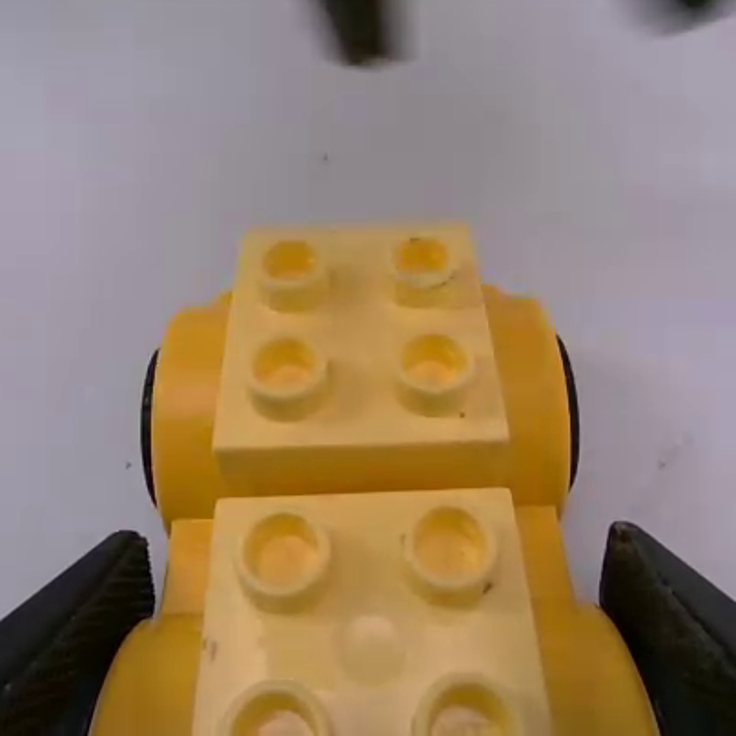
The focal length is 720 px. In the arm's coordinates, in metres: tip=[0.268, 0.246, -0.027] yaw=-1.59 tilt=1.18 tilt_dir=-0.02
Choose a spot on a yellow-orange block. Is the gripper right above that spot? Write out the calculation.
Yellow-orange block: at (359, 379)
Where the gripper would land: (373, 569)
Offset right in the picture: about -0.001 m
Offset up in the picture: about 0.011 m
Picture right, in the arm's axes = (cos(yaw), sin(yaw)) = (cos(-1.59), sin(-1.59)) = (-0.019, -1.000)
Picture up, in the arm's axes = (-sin(yaw), cos(yaw)) = (1.000, -0.019)
Move = offset right * picture right + offset up * picture up = -0.001 * (-0.019, -1.000) + 0.011 * (1.000, -0.019) = (0.011, 0.001) m
Target = tip + move = (0.268, 0.246) + (0.011, 0.001) = (0.279, 0.247) m
Length of the move = sqrt(0.011^2 + 0.001^2) = 0.011 m
Lined up (within 0.02 m)? 0.011 < 0.02, so yes
